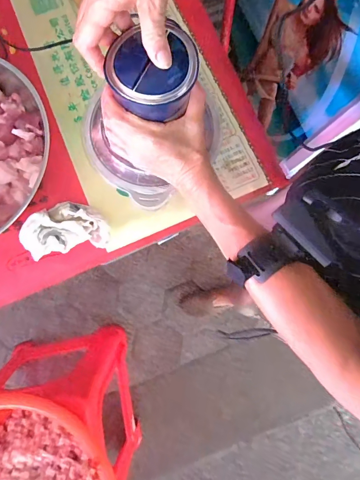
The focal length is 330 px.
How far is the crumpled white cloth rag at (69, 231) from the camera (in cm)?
49.2
